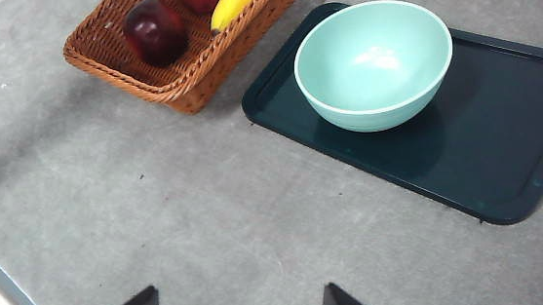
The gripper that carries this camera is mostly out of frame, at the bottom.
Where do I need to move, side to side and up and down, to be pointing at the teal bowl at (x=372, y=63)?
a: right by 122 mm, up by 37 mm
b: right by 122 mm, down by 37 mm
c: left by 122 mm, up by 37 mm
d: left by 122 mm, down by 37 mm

a

